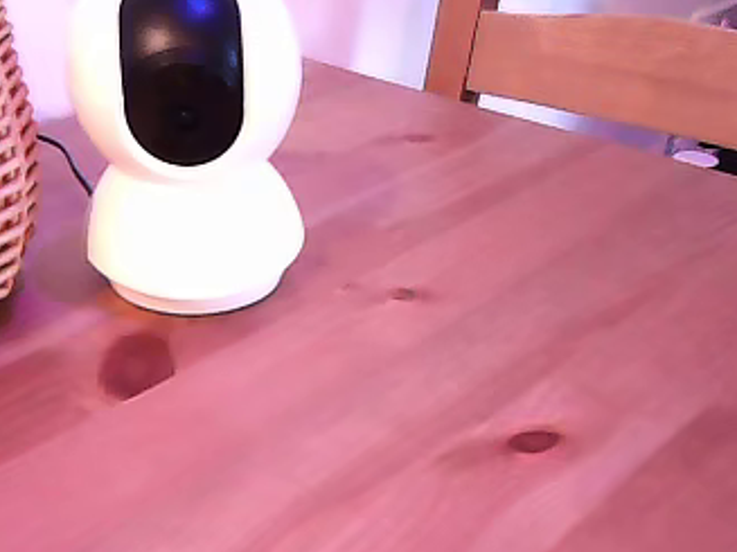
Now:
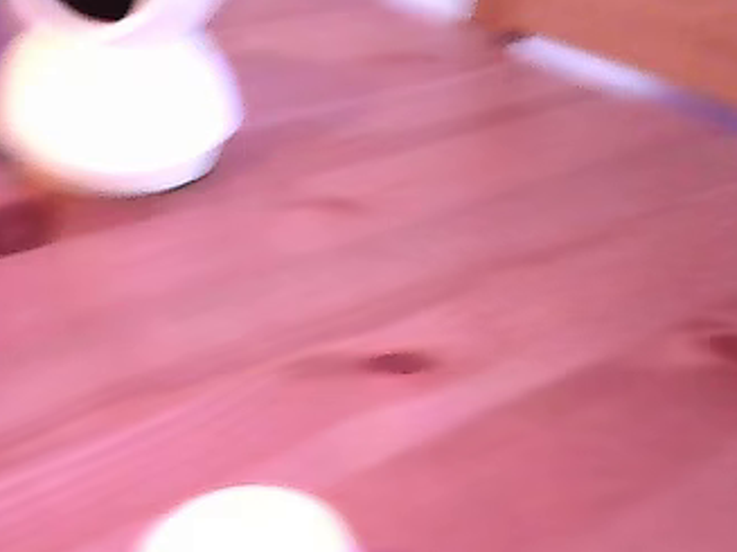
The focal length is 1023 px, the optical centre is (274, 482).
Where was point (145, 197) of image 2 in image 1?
[234, 313]
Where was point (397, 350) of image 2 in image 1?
[526, 428]
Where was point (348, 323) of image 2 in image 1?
[471, 409]
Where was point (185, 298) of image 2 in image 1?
[319, 408]
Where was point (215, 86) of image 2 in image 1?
[288, 205]
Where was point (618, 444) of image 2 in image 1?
out of view
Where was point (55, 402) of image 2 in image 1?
[252, 529]
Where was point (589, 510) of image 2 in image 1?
out of view
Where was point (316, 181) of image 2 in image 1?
[381, 274]
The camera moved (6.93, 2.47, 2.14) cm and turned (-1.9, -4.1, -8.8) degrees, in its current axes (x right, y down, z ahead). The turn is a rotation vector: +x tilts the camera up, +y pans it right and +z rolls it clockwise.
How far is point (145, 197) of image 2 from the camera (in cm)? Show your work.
Match in image 1: (234, 313)
Lens distortion: small
With the camera's turn undone = (234, 313) rotated by (1.9, 4.1, 8.8) degrees = (336, 279)
Shift in x = 336 − 145 = 191 px
Pixels from centre = 336 − 274 = 62 px
Depth = (focal length × move right − pixels from centre × move ahead) ÷ shift = (1023 × 6.93 − 62 × 2.14) ÷ 191 = (7089.39 − 132.68) ÷ 191 = 6956.71 ÷ 191 = 36.4 cm
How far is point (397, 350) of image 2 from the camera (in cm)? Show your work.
Match in image 1: (526, 428)
Lens distortion: small
With the camera's turn undone = (526, 428) rotated by (1.9, 4.1, 8.8) degrees = (614, 438)
Shift in x = 614 − 397 = 217 px
Pixels from centre = 614 − 274 = 340 px
Depth = (focal length × move right − pixels from centre × move ahead) ÷ shift = (1023 × 6.93 − 340 × 2.14) ÷ 217 = (7089.39 − 727.6) ÷ 217 = 6361.79 ÷ 217 = 29.3 cm
